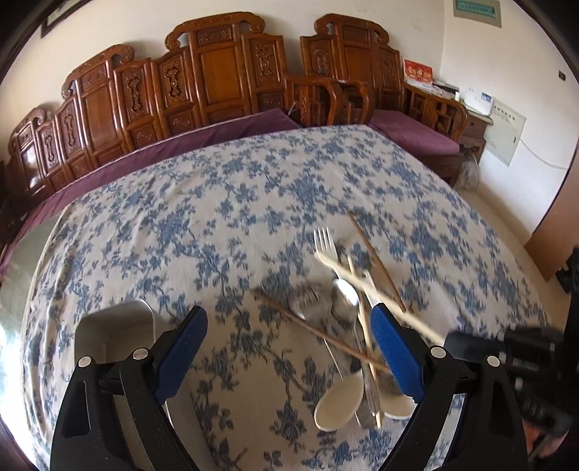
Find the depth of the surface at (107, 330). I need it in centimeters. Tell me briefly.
Estimated at 18.7 cm.
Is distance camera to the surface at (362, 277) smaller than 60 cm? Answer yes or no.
Yes
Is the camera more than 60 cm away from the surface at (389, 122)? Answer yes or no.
Yes
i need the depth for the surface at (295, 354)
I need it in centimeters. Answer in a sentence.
Its depth is about 20.1 cm.
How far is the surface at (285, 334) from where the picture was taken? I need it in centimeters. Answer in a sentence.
It's about 21.5 cm away.
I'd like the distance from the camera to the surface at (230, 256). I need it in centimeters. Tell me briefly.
Maybe 28.2 cm.
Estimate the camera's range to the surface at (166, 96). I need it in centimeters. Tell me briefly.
Approximately 81.5 cm.
